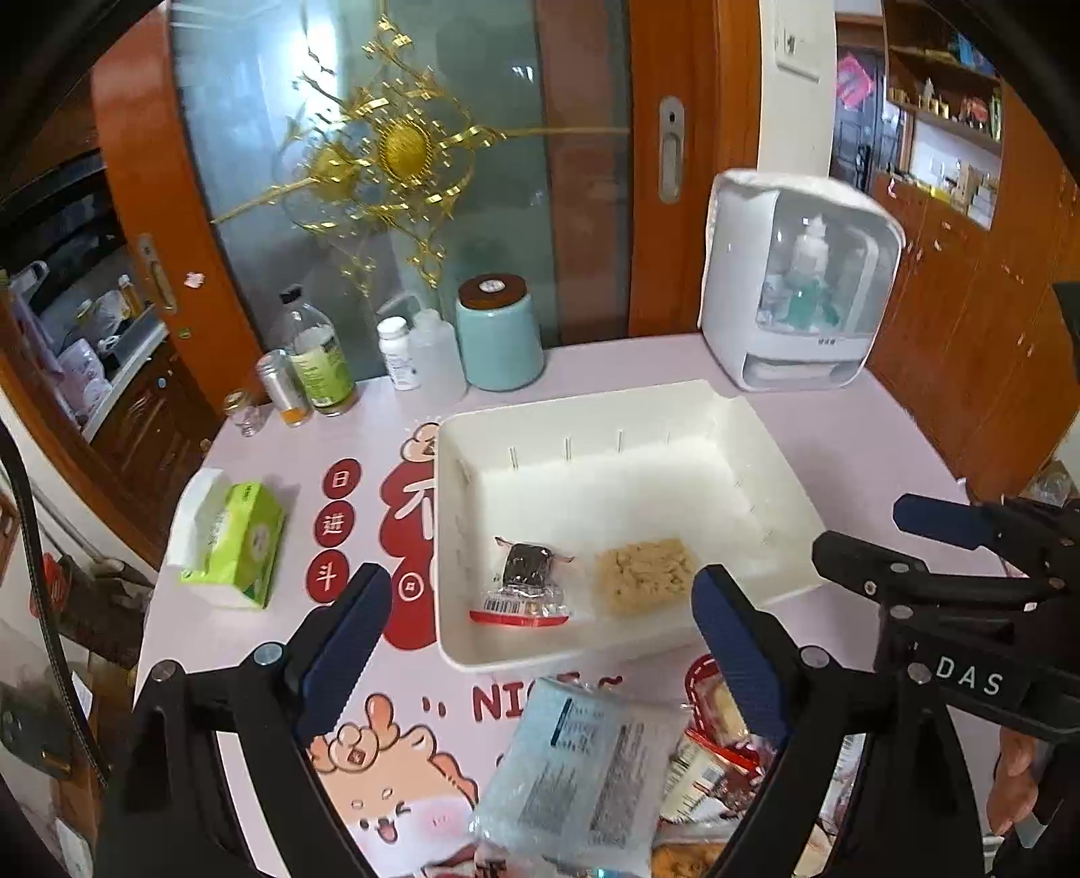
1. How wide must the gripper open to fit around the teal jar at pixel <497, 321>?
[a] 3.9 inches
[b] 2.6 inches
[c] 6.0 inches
[a]
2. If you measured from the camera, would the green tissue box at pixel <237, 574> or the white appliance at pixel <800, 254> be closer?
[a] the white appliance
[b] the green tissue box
[b]
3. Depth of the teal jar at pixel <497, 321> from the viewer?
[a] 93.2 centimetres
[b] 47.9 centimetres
[b]
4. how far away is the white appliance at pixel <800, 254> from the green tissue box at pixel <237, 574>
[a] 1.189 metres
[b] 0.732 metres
[b]
